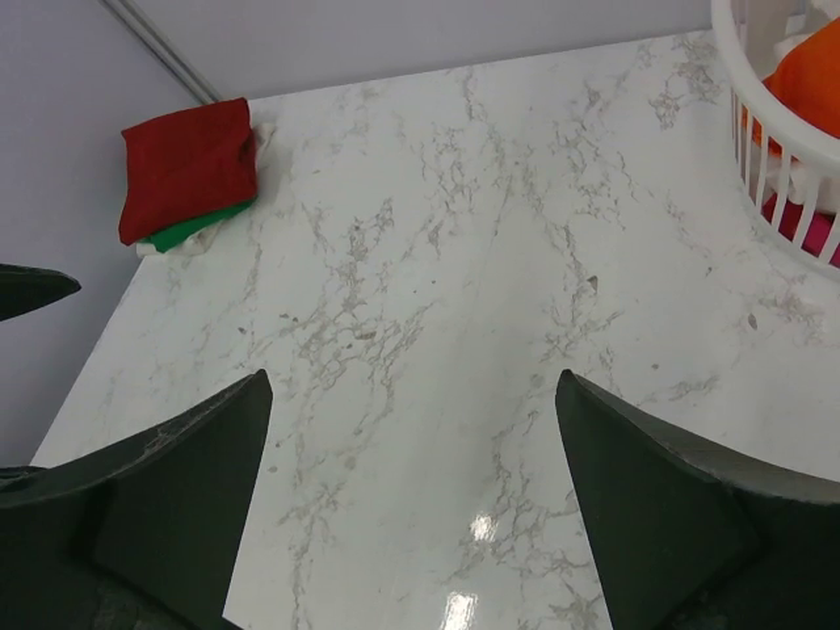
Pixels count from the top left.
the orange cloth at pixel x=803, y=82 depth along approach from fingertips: 11.0 inches
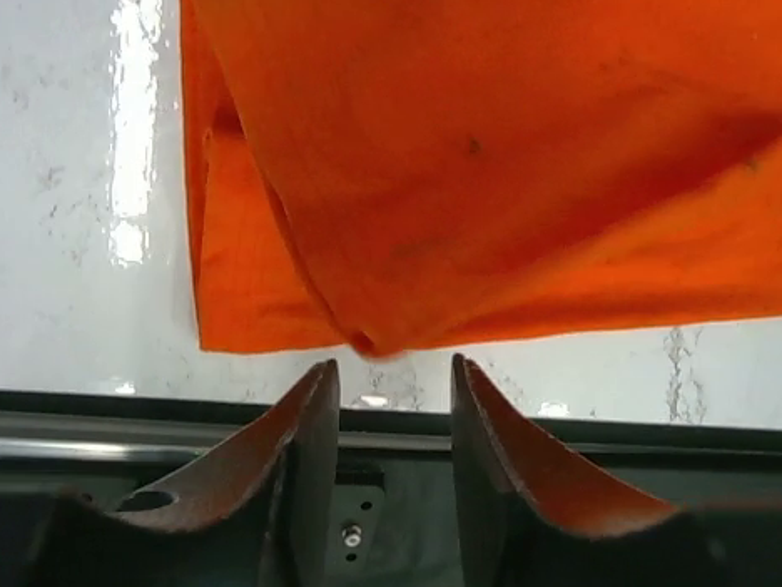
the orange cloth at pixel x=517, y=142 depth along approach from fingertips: 5.6 inches
